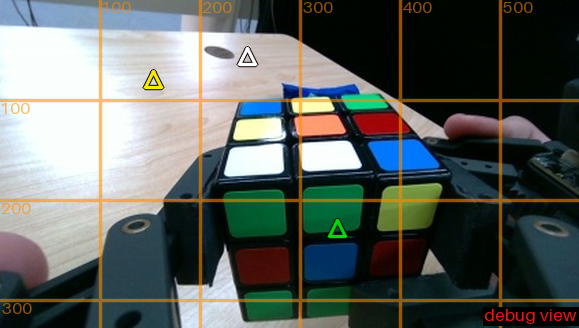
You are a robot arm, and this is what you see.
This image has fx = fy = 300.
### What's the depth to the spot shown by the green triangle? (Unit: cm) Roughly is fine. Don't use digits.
eight centimetres

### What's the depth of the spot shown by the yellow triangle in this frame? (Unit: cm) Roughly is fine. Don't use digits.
thirty-six centimetres

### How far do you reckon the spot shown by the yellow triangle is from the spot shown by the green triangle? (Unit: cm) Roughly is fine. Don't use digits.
thirty-five centimetres

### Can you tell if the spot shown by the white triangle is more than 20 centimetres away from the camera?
yes

